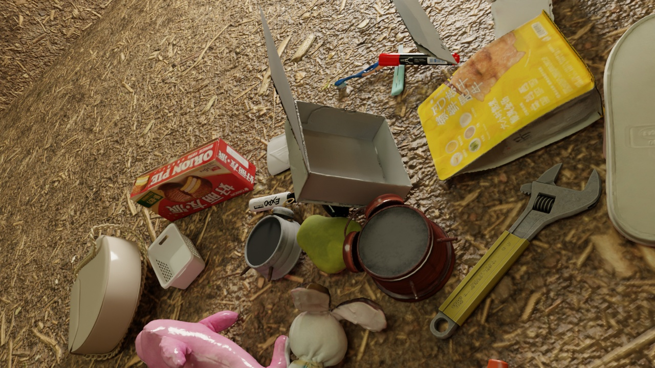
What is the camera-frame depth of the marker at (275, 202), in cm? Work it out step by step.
Edge pixels: (248, 206), (294, 197)
Real size across the view ≈ 8.4 cm
Size in the image = √((294 - 248)² + (206 - 197)²) = 47 px
Focal length ≈ 470 px
Depth = focal length × real size / size in the image = 470 × 8.4 / 47 = 84.0 cm
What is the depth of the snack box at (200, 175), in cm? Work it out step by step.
Edge pixels: (135, 202), (246, 159)
Real size across the view ≈ 23.9 cm
Size in the image = √((246 - 135)² + (202 - 159)²) = 119 px
Depth = focal length × real size / size in the image = 470 × 23.9 / 119 = 94.4 cm
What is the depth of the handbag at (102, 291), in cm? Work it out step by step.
Edge pixels: (120, 224), (91, 357)
Real size across the view ≈ 26.1 cm
Size in the image = √((120 - 91)² + (357 - 224)²) = 136 px
Depth = focal length × real size / size in the image = 470 × 26.1 / 136 = 90.2 cm
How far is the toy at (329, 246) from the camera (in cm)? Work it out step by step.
Edge pixels: (345, 217), (324, 272)
Real size across the view ≈ 8.9 cm
Size in the image = √((345 - 324)² + (272 - 217)²) = 59 px
Depth = focal length × real size / size in the image = 470 × 8.9 / 59 = 70.9 cm
